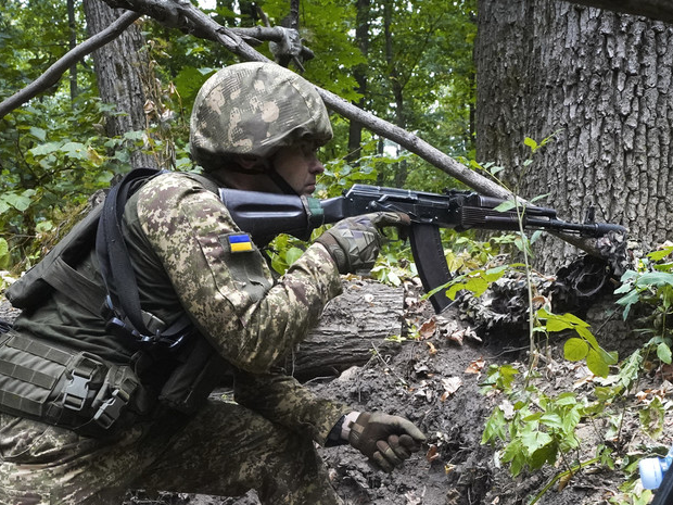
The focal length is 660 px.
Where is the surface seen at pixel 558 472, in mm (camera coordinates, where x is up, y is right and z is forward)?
(-895, 901, 2690)

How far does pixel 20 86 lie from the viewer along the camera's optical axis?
7.09 metres

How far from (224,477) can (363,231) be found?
1.24m

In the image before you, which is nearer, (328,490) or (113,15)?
(328,490)

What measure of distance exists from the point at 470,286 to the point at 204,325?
37.2 inches

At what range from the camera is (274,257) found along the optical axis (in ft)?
15.6

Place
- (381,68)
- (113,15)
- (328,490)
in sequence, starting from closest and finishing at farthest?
(328,490) < (113,15) < (381,68)

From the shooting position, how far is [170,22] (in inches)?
148

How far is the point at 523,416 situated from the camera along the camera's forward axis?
2.49 meters

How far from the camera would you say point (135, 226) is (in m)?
2.38

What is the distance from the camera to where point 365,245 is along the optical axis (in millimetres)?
2654

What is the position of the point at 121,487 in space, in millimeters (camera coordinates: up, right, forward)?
(-908, -834, 2549)

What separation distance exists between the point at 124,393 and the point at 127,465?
16.2 inches

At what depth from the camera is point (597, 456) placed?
98.4 inches

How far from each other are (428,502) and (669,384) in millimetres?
1266

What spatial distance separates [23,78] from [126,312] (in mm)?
5640

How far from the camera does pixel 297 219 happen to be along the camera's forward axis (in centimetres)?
265

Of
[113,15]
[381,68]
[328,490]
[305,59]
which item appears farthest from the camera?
[381,68]

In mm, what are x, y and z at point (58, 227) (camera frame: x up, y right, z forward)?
(207, -2305, 5444)

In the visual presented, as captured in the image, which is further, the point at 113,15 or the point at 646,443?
the point at 113,15

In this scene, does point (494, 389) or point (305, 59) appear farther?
point (305, 59)

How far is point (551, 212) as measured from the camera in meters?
3.13

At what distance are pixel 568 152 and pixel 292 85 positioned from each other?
2.03 metres
